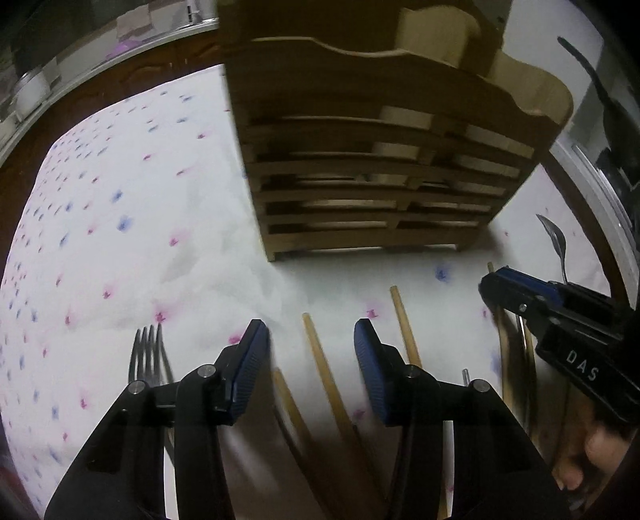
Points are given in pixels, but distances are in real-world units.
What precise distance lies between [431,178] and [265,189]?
0.071m

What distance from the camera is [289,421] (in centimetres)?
10.2

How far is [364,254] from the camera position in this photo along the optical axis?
0.147 metres

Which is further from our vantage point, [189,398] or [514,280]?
[514,280]

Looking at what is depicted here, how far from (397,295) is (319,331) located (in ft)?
0.164

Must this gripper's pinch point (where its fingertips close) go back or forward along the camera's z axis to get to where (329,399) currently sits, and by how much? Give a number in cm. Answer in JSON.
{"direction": "back", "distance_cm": 2.3}

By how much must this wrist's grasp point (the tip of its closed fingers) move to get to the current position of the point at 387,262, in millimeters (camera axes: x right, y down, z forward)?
(49, -35, 14)

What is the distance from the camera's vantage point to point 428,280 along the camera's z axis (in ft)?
0.461

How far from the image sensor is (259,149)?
0.076 meters

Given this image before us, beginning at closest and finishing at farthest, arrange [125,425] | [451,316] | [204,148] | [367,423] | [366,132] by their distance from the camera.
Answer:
[125,425] < [366,132] < [367,423] < [451,316] < [204,148]

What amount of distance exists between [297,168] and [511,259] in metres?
0.186

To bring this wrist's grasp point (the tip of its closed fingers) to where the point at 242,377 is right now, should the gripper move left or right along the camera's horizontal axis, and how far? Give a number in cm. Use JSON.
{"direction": "left", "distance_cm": 2.3}

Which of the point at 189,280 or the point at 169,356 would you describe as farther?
the point at 189,280

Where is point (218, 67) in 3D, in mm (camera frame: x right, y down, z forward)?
(-145, -314, 286)

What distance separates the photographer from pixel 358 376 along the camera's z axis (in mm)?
114

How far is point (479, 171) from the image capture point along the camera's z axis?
3.47 inches

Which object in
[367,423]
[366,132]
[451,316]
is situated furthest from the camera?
[451,316]

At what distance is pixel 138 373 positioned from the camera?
104 millimetres

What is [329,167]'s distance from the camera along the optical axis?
8.6 cm

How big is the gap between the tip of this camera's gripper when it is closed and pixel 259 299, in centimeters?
3.0

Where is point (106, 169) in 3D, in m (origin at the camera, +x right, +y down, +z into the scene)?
(-0.216, -0.100, 0.184)

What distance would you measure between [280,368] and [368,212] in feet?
0.285

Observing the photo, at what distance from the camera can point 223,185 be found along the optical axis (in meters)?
0.170

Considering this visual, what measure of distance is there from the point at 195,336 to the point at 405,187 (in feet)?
0.417

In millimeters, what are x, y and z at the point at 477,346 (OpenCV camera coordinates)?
(105, 52, 121)

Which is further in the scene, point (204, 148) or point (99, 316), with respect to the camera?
point (204, 148)
